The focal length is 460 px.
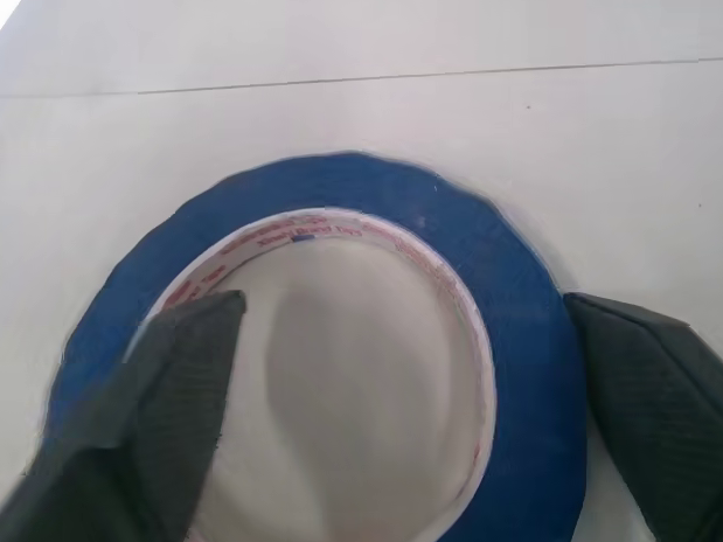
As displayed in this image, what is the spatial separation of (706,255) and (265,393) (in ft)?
0.360

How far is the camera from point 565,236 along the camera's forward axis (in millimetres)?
116

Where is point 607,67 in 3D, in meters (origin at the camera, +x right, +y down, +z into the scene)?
(0.079, -0.065, 0.145)

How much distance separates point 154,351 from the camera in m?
0.067

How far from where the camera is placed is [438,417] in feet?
0.324

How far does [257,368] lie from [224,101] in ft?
0.355

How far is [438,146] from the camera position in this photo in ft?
0.459

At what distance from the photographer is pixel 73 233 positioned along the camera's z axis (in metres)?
0.152

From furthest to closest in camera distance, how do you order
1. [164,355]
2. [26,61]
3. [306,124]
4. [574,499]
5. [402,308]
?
[26,61]
[306,124]
[402,308]
[574,499]
[164,355]

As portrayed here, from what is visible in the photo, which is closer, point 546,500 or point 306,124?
point 546,500

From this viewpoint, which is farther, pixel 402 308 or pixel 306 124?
pixel 306 124

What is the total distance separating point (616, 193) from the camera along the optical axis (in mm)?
120

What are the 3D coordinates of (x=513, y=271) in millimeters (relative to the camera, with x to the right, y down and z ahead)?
(35, 0, 107)

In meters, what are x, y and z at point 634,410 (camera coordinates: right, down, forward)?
(0.044, 0.023, 0.074)

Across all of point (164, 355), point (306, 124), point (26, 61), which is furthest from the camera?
point (26, 61)

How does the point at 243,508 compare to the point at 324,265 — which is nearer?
the point at 243,508

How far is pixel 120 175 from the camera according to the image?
6.38 inches

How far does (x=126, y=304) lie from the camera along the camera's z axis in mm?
118

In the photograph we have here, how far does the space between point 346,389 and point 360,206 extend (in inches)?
1.94

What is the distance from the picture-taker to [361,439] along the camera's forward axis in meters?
0.100

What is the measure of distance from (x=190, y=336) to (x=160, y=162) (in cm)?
11.1

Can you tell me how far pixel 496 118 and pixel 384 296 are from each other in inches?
2.74

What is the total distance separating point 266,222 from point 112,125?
0.105 m
